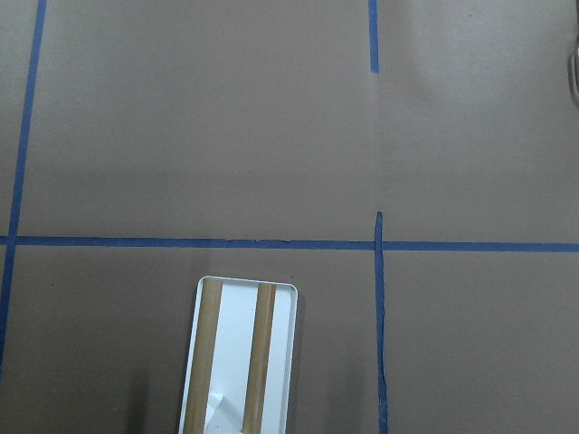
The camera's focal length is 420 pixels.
Pixel column 423, row 153 has a depth from the camera of 48.3 cm.
In camera coordinates, pixel column 72, row 99 has a depth of 48.8 cm.
A string stretched from pixel column 543, row 259 to pixel column 286, row 281 would measure 28.5 cm.
The distance between the lens and pixel column 223, row 373 is 43.8 cm.
Looking through the camera, pixel column 147, row 274 is about 45.6 cm away.
